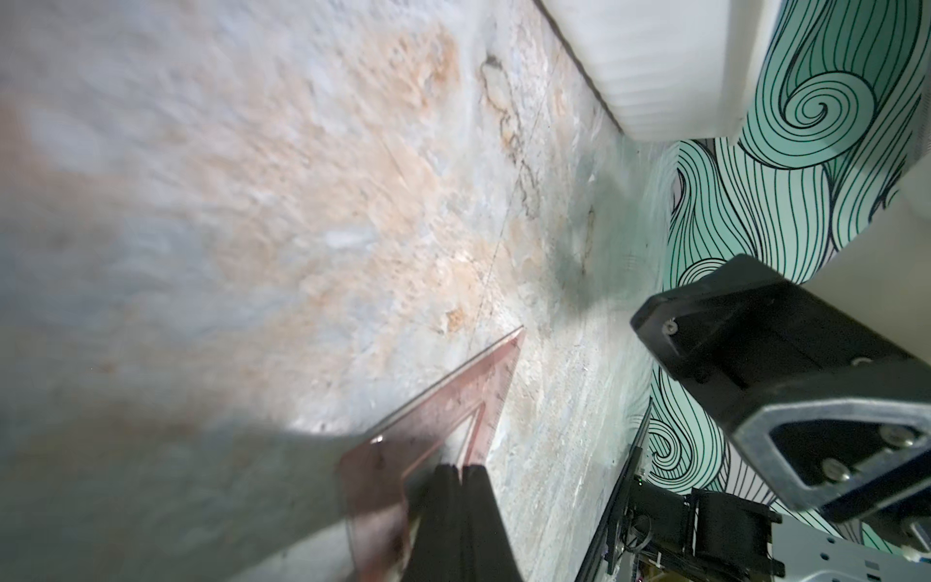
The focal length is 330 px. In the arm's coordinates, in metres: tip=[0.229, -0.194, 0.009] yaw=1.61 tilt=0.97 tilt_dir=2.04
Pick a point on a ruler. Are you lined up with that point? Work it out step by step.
Ruler: pixel (467, 396)
Going straight down, the gripper lands at: (443, 473)
Gap right in the picture ~ 0.011 m
Gap up in the picture ~ 0.019 m
Picture right, in the arm's axes = (cos(yaw), sin(yaw)) = (cos(1.61), sin(1.61)) = (-0.039, 0.999)
Picture up, in the arm's axes = (-sin(yaw), cos(yaw)) = (-0.999, -0.039)
Move = gap right * picture right + gap up * picture up = 0.011 * (-0.039, 0.999) + 0.019 * (-0.999, -0.039) = (-0.019, 0.010) m
New position = tip + move = (0.229, -0.194) + (-0.019, 0.010) = (0.210, -0.184) m
Distance to move = sqrt((-0.019)**2 + 0.010**2) = 0.021 m
Lined up (within 0.02 m)? 0.021 >= 0.02, so no
